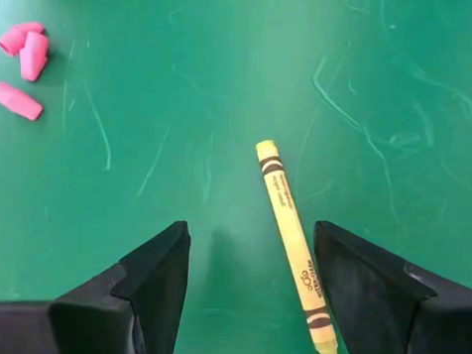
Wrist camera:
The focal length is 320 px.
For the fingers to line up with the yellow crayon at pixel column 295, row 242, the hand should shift 1.8 cm to the right.
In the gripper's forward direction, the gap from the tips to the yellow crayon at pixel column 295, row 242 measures 1.0 cm.
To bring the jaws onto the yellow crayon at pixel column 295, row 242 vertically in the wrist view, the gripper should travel 0.8 cm down.
